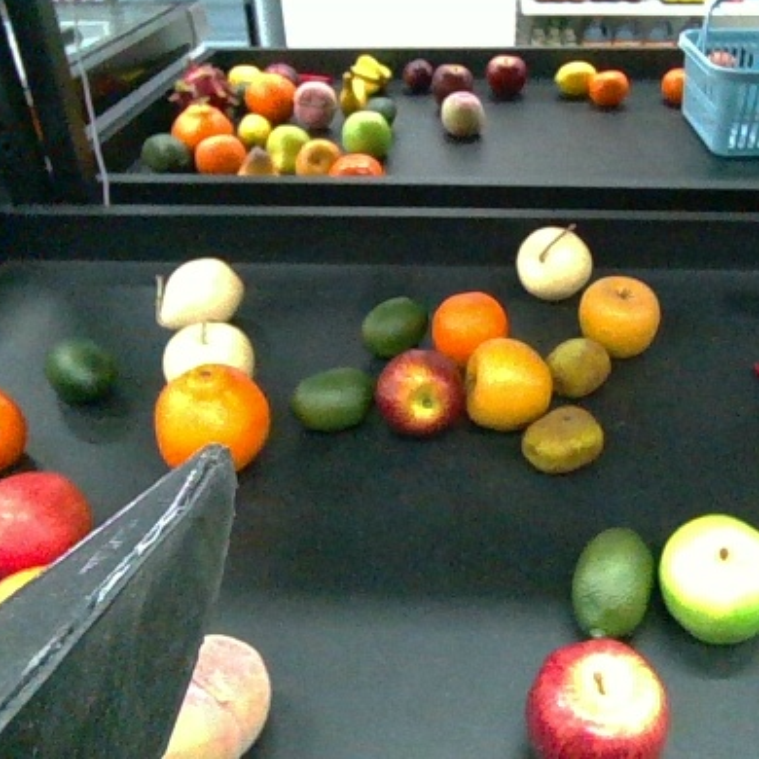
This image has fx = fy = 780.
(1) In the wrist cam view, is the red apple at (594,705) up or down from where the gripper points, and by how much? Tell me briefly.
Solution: Approximately 34.6 centimeters down.
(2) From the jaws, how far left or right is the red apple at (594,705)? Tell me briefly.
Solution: 5.5 centimeters right.
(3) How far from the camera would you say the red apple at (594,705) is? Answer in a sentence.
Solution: I'd estimate 43.5 centimeters.
